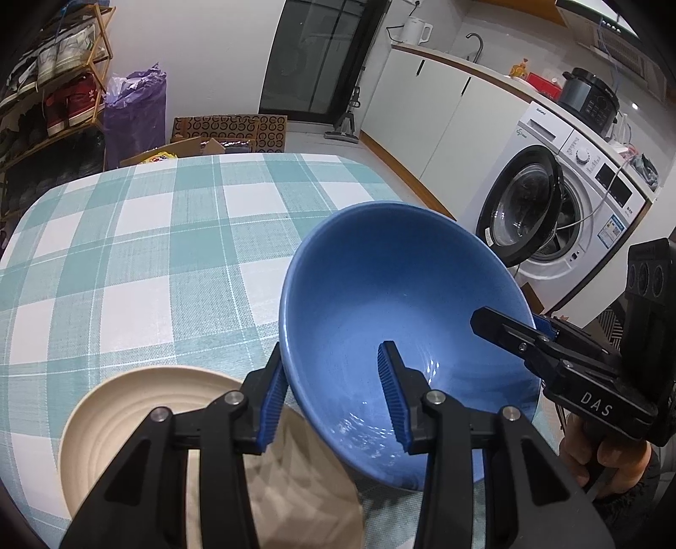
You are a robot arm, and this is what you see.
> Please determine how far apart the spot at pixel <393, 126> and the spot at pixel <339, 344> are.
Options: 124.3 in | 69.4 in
69.4 in
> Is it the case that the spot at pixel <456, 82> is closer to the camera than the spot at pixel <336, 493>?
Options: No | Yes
No
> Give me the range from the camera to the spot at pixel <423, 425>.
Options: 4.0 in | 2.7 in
2.7 in
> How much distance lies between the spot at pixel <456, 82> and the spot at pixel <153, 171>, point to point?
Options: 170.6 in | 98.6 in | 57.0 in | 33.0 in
57.0 in
